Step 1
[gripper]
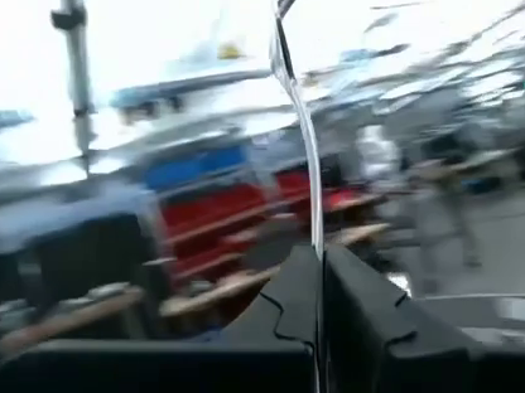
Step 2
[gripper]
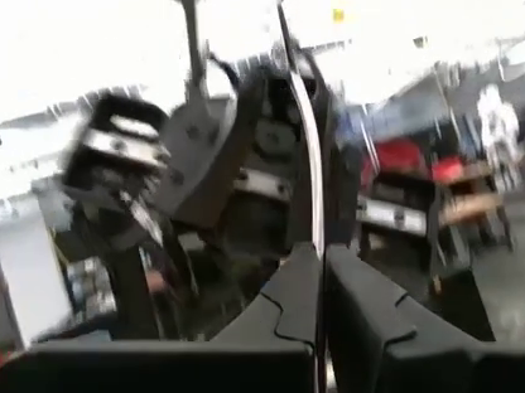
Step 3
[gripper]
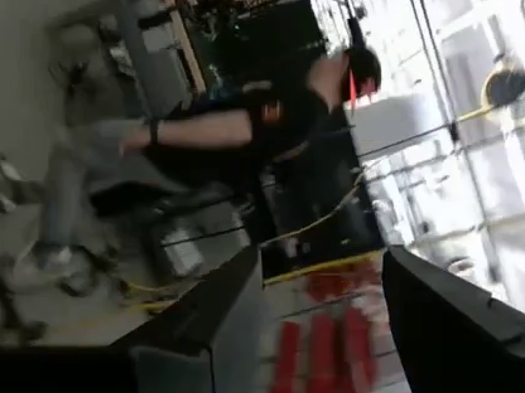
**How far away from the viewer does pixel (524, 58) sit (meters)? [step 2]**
4.26

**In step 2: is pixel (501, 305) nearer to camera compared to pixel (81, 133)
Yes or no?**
No.

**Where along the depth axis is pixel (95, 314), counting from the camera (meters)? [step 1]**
2.09

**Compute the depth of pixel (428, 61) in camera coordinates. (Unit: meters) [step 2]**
4.21

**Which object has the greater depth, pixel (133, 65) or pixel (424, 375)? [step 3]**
pixel (133, 65)

